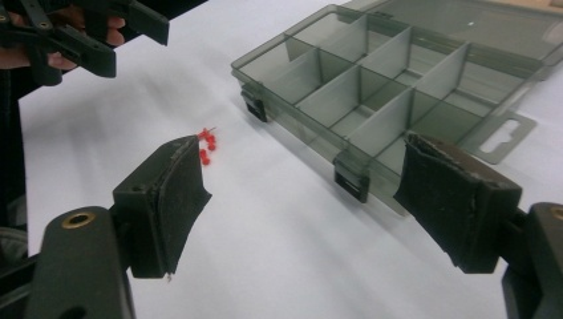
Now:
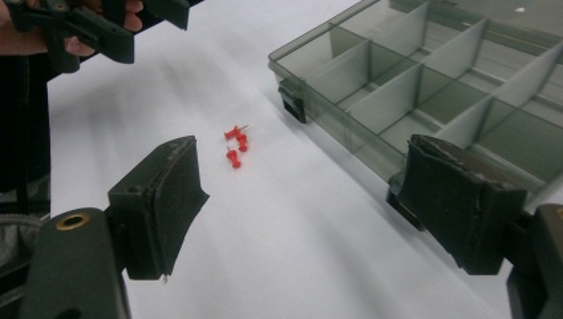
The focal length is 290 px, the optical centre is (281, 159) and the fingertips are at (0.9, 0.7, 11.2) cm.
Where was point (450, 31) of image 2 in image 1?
[386, 38]
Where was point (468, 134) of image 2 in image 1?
[399, 122]
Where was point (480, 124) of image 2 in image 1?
[408, 113]
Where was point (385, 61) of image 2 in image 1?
[333, 65]
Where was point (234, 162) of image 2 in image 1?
[203, 160]
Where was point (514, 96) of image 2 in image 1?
[433, 88]
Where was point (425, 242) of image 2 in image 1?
[367, 212]
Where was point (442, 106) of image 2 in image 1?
[380, 101]
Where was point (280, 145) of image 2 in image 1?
[245, 142]
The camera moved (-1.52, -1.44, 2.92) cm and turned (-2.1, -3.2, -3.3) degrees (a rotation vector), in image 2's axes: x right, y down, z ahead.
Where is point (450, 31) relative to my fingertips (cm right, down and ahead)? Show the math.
In image 1: (386, 38)
Lens distortion: small
Without the rotation = (386, 38) rotated by (2.1, 3.2, 3.3) degrees = (414, 29)
Disparity in x = 414 - 450 = -36 px
Pixels from centre = 414 - 281 = 133 px
Depth = (focal length * move right - pixels from centre * move ahead) / disparity = (290 * (-1.52) - 133 * 2.92) / (-36) = (-440.8 - 388.36) / (-36) = -829.16 / (-36) = 23.0 cm
Right of the camera ≈ 13.6 cm
Down from the camera ≈ -10.3 cm
Offset = (right, down, depth) - fingertips = (13.6, -10.3, 23.0) - (0.9, 0.7, 11.2) = (12.7, -11.0, 11.8) cm
Between the fingers? no
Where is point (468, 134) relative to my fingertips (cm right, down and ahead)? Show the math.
In image 1: (399, 122)
Lens distortion: small
Without the rotation = (399, 122) rotated by (2.1, 3.2, 3.3) degrees = (421, 118)
Disparity in x = 421 - 468 = -47 px
Pixels from centre = 421 - 281 = 140 px
Depth = (focal length * move right - pixels from centre * move ahead) / disparity = (290 * (-1.52) - 140 * 2.92) / (-47) = (-440.8 - 408.8) / (-47) = -849.6 / (-47) = 18.1 cm
Right of the camera = (x - centre x) * depth / focal length = (468 - 281) * 18.1 / 290 = 11.7 cm
Down from the camera = (y - centre y) * depth / focal length = (134 - 159) * 18.1 / 290 = -1.6 cm
Offset = (right, down, depth) - fingertips = (11.7, -1.6, 18.1) - (0.9, 0.7, 11.2) = (10.8, -2.3, 6.9) cm
Between the fingers? no
